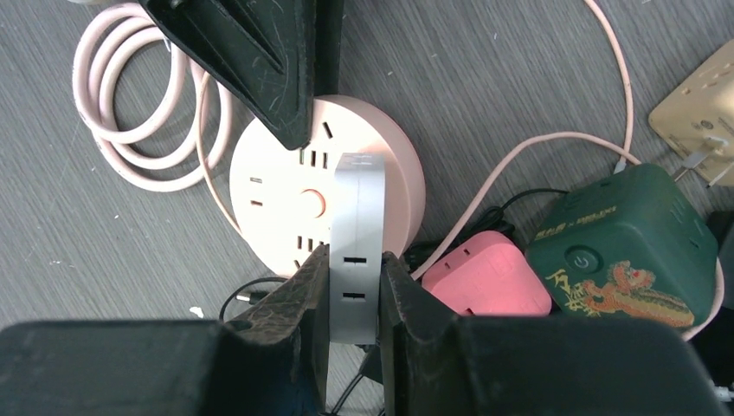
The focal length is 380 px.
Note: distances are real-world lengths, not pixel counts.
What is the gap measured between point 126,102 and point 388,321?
0.759 ft

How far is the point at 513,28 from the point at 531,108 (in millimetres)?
47

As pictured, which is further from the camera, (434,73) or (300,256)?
(434,73)

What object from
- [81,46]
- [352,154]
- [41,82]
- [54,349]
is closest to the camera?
[54,349]

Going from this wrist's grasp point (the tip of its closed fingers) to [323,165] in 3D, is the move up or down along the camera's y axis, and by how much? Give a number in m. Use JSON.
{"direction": "up", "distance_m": 0.040}

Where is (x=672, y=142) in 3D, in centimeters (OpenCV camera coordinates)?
(16.9, -3.8, 20.2)

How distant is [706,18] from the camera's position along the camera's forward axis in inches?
7.95

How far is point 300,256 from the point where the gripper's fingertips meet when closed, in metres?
0.05

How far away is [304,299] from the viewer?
9.3cm

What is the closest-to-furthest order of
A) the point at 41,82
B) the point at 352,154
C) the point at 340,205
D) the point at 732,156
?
the point at 340,205
the point at 352,154
the point at 732,156
the point at 41,82

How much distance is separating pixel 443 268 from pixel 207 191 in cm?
15.5

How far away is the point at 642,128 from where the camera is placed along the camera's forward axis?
0.691ft

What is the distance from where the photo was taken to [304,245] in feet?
0.62

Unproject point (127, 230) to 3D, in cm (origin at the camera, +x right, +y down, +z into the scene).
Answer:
(-15.6, 1.2, 24.8)

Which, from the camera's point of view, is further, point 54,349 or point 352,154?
point 352,154

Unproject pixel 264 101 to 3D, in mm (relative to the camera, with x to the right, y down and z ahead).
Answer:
(-43, -48, 162)

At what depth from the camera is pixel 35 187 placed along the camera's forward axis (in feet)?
0.82

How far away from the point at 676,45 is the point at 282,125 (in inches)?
8.61

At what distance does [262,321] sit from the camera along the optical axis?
0.08 meters

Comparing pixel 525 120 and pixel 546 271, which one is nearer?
pixel 546 271

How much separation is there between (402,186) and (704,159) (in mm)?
162

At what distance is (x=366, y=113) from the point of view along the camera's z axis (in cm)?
17.0

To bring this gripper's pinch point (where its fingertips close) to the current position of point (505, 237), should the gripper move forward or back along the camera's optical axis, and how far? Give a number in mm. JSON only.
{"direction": "forward", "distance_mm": 48}

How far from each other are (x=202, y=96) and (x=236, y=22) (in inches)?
3.59

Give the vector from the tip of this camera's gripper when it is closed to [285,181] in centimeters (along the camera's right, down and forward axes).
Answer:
(-3.5, -3.3, 3.6)

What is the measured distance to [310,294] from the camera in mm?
97

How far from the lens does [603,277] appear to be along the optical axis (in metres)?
0.16
